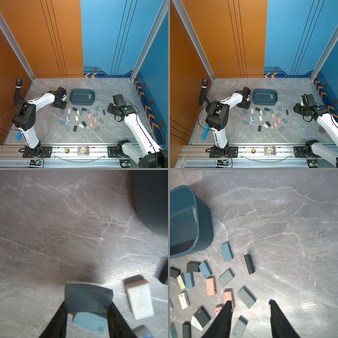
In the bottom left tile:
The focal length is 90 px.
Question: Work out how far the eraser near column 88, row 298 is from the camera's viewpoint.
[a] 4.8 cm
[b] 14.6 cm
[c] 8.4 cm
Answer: [c]

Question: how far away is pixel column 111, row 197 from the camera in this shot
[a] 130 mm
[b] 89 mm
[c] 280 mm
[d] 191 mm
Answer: [b]

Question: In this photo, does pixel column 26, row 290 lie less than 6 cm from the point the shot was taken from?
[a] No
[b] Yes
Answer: [a]

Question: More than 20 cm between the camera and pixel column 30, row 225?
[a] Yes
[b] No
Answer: [b]

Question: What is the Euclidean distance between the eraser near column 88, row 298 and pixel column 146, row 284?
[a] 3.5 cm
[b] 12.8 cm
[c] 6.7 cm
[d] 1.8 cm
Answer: [c]

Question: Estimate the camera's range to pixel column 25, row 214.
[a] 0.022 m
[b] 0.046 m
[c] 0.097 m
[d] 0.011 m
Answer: [c]

